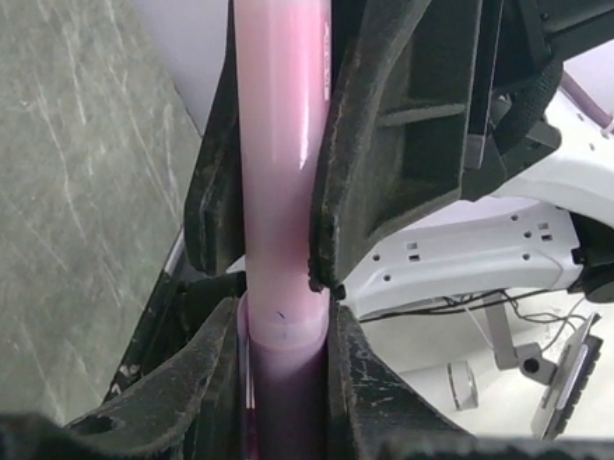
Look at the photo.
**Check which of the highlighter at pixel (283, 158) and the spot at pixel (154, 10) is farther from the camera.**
the spot at pixel (154, 10)

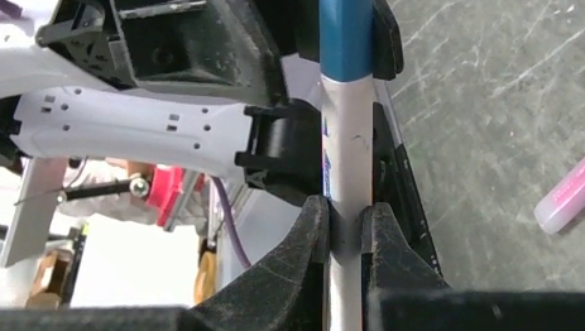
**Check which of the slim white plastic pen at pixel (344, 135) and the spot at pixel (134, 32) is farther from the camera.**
the spot at pixel (134, 32)

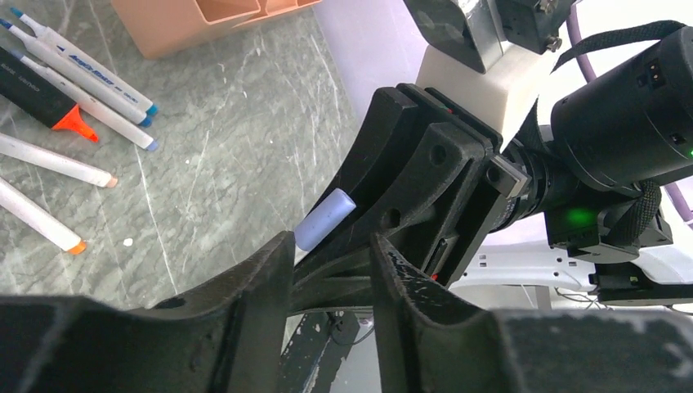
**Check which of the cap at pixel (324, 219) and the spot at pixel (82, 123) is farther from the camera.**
the spot at pixel (82, 123)

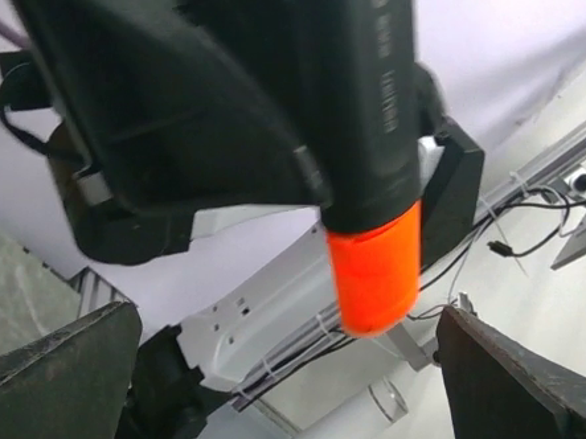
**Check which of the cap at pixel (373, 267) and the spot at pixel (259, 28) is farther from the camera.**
the spot at pixel (259, 28)

